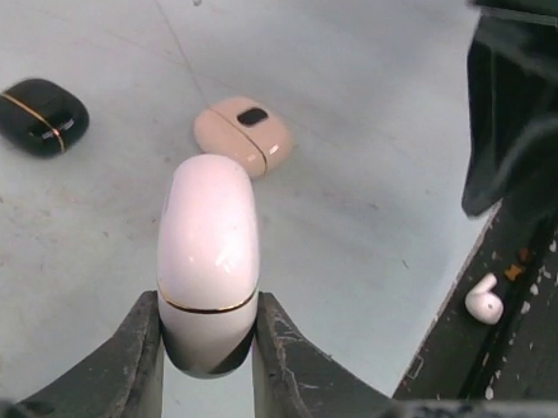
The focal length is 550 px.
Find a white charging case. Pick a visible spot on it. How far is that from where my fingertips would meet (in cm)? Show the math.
Where the fingertips would meet: at (214, 304), depth ≈ 14.9 cm
White charging case: at (209, 243), depth ≈ 11.4 cm
Ahead = object depth - fingertip depth = 11.4 - 14.9 = -3.5 cm
Right of the fingertips ≈ 0.0 cm
Down from the fingertips ≈ -1.7 cm
Distance = √(ahead² + right² + down²) = √((-3.5)² + 0.0² + (-1.7)²) = 3.9 cm
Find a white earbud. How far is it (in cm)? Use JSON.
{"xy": [482, 300], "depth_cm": 27.8}
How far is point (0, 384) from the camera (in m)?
0.23
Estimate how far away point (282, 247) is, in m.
0.28
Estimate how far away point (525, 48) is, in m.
0.18
